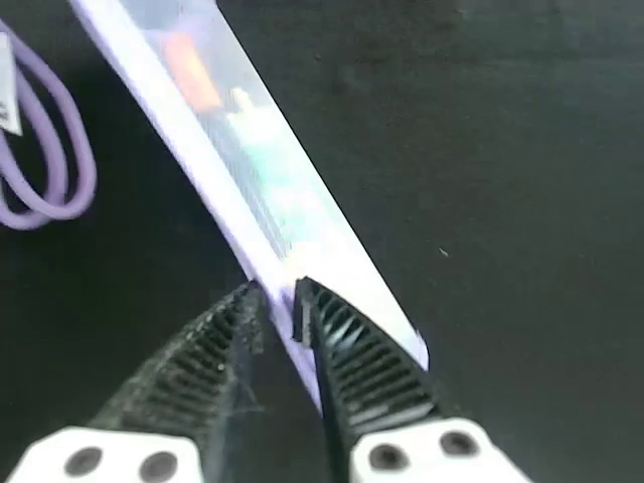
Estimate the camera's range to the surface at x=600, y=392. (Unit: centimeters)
32.0
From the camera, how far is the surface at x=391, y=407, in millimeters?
92
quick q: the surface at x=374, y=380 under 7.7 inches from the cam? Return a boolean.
true
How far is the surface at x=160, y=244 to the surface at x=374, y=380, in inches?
6.5
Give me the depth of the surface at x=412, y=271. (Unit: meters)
0.276
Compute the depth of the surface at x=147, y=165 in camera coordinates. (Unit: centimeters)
23.5
